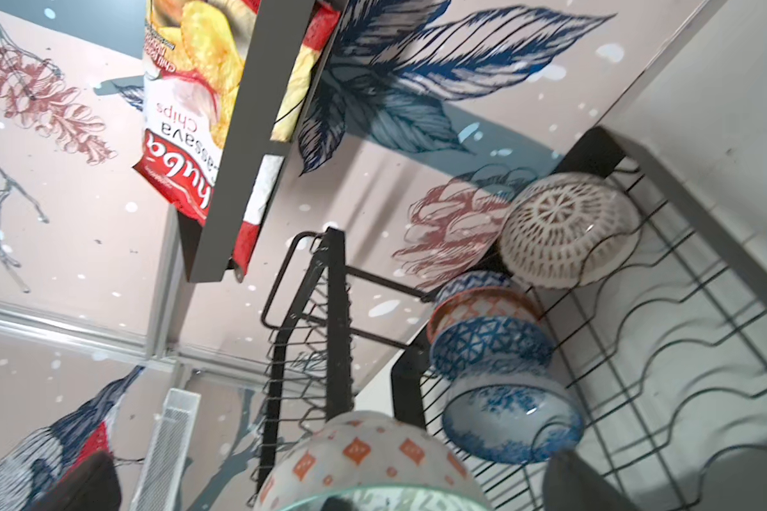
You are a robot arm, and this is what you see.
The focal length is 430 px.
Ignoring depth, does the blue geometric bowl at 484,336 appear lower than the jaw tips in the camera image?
no

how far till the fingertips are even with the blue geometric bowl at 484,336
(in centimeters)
~25.1 cm

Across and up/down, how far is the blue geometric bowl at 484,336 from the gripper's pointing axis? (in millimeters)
right: 146 mm / down: 179 mm

